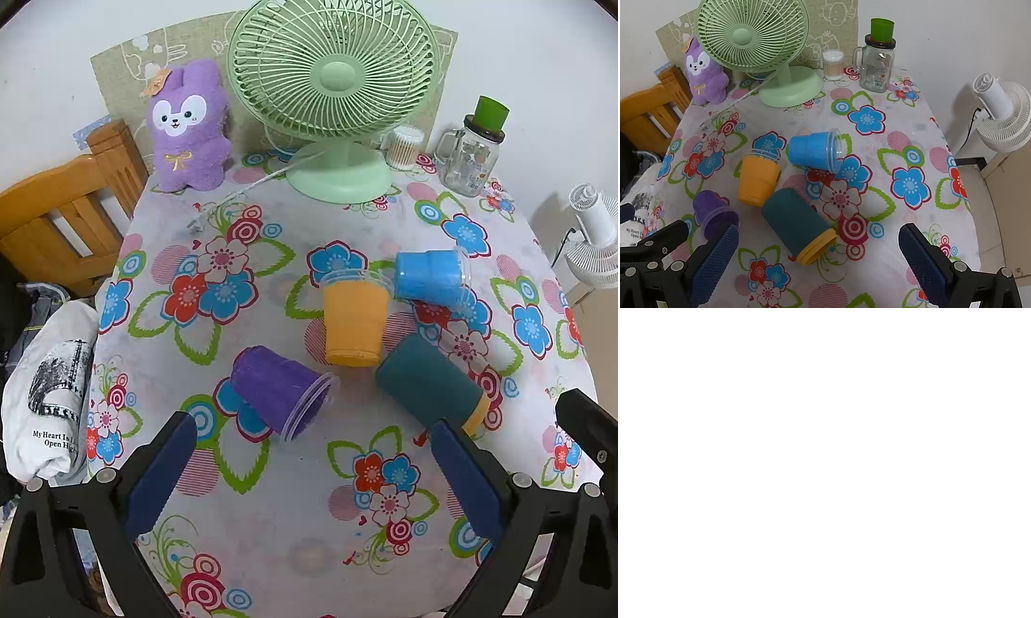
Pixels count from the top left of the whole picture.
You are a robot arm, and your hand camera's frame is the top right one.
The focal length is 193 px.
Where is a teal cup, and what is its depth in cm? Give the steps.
Pixel: (796, 225)
Edges: (780, 240), (812, 209)
Apparent span = √((812 - 780)² + (240 - 209)²) = 45 px
Real span ≈ 6.4 cm
Distance = focal length × real span / apparent span = 193 × 6.4 / 45 = 27.4 cm
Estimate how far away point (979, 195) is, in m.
0.99
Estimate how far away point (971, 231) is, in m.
0.26
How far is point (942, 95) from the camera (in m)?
0.61
